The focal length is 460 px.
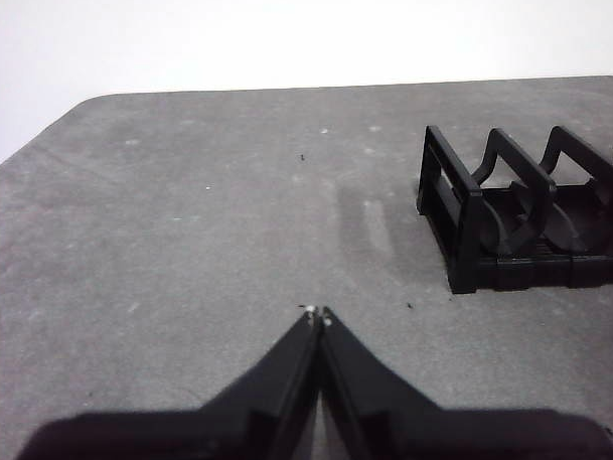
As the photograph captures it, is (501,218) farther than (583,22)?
No

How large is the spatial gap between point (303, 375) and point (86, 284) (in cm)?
28.6

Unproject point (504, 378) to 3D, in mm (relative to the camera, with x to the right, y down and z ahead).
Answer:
(111, 83, 254)

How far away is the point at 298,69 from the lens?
29.22 inches

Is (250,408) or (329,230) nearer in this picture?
(250,408)

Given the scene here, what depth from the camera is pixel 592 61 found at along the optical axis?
2.464 feet

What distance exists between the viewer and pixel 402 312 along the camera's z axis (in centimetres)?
30.1

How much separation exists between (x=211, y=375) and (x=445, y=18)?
0.664m

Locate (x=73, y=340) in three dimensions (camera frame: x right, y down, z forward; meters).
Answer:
(-0.145, 0.069, 0.290)

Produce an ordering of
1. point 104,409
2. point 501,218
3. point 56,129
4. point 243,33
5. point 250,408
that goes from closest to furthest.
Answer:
point 250,408
point 104,409
point 501,218
point 56,129
point 243,33

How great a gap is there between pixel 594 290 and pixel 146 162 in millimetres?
442

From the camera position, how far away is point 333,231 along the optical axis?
38.5 centimetres

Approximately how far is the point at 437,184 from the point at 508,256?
87 millimetres

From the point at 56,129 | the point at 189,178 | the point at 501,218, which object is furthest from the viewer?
the point at 56,129

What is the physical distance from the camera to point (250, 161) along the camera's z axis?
507mm

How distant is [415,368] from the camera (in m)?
0.262

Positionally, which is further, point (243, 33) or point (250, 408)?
point (243, 33)

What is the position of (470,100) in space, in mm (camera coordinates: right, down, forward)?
(240, -190, 665)

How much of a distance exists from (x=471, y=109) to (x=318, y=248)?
39.4 centimetres

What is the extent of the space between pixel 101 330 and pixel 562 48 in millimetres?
790

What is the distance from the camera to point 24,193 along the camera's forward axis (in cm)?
46.0

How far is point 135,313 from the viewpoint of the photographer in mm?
309

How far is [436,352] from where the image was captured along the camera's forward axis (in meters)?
0.271
